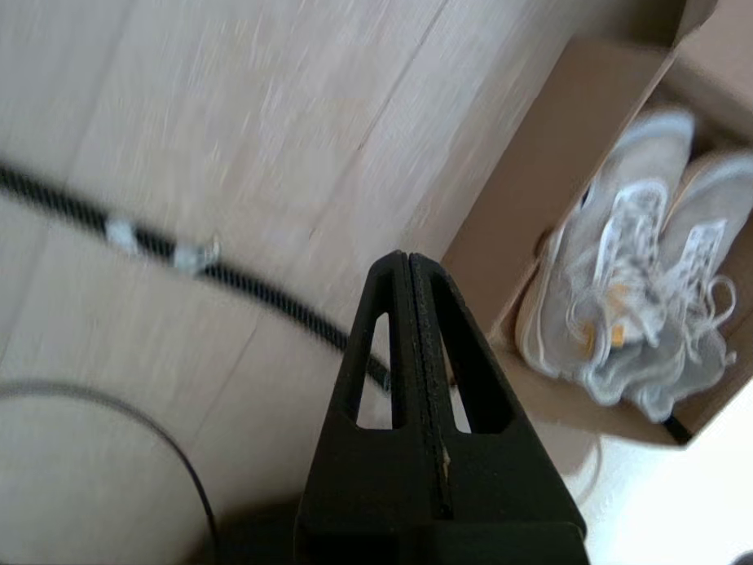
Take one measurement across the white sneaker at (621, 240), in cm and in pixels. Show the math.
Physical size ~ 25.5 cm
Opposite edges: (565, 377), (676, 108)
Size in pixels = sqrt((676 - 565)**2 + (377 - 108)**2) = 291 px
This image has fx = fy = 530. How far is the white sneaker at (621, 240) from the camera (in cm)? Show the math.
Depth = focal length * physical size / size in pixels = 530 * 25.5 / 291 = 46.4 cm
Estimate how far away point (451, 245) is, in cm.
53.7
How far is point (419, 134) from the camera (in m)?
0.474
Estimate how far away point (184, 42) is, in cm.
40.0
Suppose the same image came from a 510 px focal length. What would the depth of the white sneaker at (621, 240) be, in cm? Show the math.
Depth = focal length * physical size / size in pixels = 510 * 25.5 / 291 = 44.7 cm
